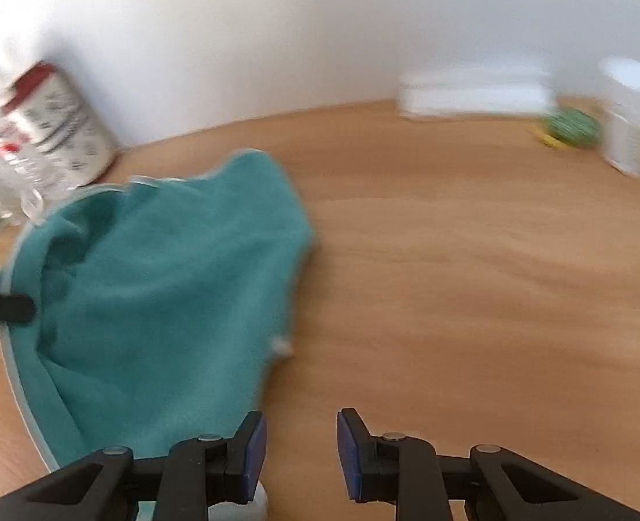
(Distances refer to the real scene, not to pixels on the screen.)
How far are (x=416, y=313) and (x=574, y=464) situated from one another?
4.45 inches

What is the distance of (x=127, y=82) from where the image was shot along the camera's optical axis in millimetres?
435

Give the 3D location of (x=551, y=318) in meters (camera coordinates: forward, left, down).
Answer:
(0.193, -0.117, 0.026)

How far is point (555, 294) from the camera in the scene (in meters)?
0.200

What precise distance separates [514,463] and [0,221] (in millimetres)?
747

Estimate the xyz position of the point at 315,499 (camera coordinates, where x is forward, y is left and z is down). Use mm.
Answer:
(179, 2, 110)

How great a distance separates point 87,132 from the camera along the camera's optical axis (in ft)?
1.573

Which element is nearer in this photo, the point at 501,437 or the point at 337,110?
the point at 501,437

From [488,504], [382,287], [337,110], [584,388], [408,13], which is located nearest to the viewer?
[488,504]

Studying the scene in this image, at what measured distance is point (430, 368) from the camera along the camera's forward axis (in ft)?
0.662

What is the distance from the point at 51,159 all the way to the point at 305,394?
18.03 inches

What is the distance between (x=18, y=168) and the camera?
1.600 ft

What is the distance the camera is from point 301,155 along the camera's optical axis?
14.27 inches

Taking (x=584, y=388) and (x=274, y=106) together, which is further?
(x=274, y=106)

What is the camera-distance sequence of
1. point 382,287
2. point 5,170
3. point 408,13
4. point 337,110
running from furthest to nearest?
point 5,170, point 337,110, point 408,13, point 382,287

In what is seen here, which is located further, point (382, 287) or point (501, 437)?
point (382, 287)

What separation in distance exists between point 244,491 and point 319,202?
9.81 inches

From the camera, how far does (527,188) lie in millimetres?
251

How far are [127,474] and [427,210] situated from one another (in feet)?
0.774

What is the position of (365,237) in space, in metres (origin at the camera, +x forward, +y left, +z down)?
(0.274, -0.029, -0.015)

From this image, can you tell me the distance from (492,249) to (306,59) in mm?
249

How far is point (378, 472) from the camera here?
0.084m

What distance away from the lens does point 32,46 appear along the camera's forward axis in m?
0.403
